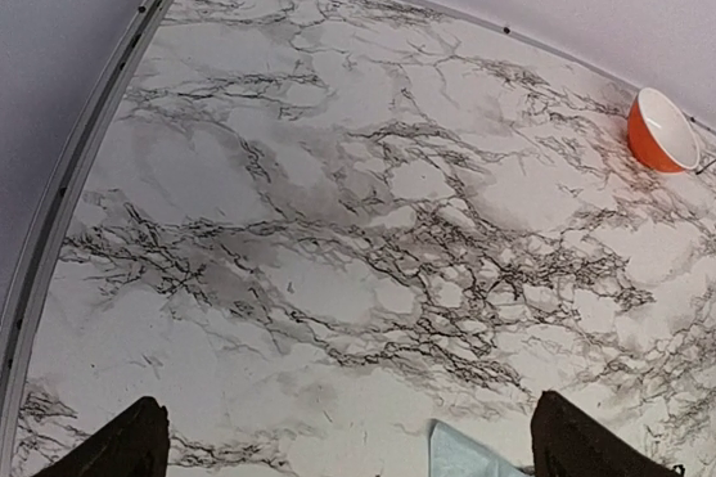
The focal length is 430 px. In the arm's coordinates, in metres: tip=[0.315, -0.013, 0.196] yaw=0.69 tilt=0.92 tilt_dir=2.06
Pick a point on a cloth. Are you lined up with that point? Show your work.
Cloth: at (467, 472)
Spot straight below the gripper: (278, 408)
Error right in the picture ≈ 0.135 m
Error up in the picture ≈ -0.055 m
Picture right, in the arm's axes = (cos(yaw), sin(yaw)) = (cos(0.69), sin(0.69)) = (0.771, 0.637)
Picture up, in the arm's axes = (-sin(yaw), cos(yaw)) = (-0.637, 0.771)
Move = error right × picture right + error up × picture up = 0.135 × (0.771, 0.637) + (-0.055) × (-0.637, 0.771) = (0.139, 0.044) m
New position = tip + move = (0.315, -0.013) + (0.139, 0.044) = (0.454, 0.031) m
Distance to move = √(0.139² + 0.044²) = 0.146 m
Lined up (within 0.02 m)? 0.146 ≥ 0.02, so no
